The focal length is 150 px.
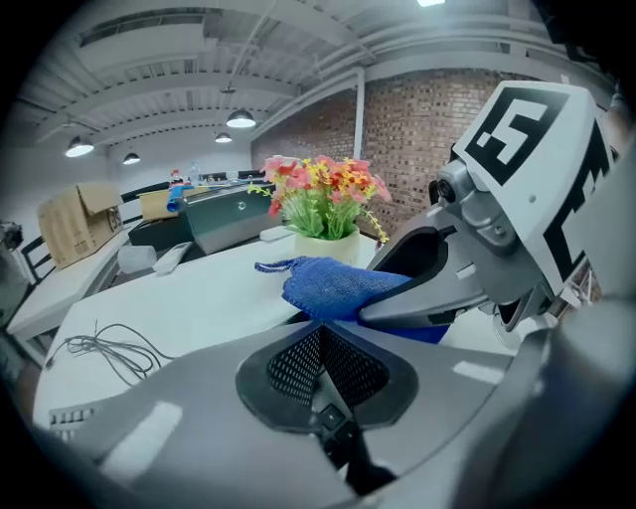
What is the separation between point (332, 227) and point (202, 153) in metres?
5.539

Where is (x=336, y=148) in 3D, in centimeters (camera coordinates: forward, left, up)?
(218.3, -26.5, 169.5)

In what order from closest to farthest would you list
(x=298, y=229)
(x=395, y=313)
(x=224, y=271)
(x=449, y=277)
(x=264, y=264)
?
(x=449, y=277)
(x=395, y=313)
(x=264, y=264)
(x=298, y=229)
(x=224, y=271)

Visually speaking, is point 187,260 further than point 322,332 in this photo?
Yes

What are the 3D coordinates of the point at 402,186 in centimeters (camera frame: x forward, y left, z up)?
(162.7, -101.7, 80.1)

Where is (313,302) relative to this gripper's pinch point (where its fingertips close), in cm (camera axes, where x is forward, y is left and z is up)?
(0.9, 1.4, 1.1)

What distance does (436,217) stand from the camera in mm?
101

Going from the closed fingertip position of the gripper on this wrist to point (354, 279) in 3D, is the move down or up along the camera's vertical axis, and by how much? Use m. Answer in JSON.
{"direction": "up", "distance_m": 0.030}

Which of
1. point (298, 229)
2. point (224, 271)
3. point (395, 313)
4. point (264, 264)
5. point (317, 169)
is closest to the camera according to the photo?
point (395, 313)

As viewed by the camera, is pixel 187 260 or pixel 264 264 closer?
pixel 264 264

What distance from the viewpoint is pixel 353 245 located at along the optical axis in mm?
223

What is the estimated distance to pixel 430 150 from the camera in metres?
1.230

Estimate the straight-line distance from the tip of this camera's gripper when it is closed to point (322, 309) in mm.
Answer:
12

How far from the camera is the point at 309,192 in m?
0.175

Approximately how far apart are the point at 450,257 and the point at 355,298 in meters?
0.073

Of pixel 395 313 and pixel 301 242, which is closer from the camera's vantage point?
pixel 395 313

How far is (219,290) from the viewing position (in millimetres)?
207

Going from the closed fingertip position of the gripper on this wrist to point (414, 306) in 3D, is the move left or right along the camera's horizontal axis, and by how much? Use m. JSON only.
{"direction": "right", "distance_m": 0.050}

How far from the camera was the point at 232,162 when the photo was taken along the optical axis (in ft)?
13.483

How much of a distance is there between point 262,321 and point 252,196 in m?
0.302

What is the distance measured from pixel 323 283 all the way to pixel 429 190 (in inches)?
37.14

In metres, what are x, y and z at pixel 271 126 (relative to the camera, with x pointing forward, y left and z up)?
(3.319, 1.333, 3.434)

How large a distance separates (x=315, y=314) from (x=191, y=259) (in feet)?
1.083

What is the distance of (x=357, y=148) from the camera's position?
1.814 m

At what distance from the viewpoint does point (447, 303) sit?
64mm

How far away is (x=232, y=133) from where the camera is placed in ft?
11.992

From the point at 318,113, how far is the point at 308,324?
3300 millimetres
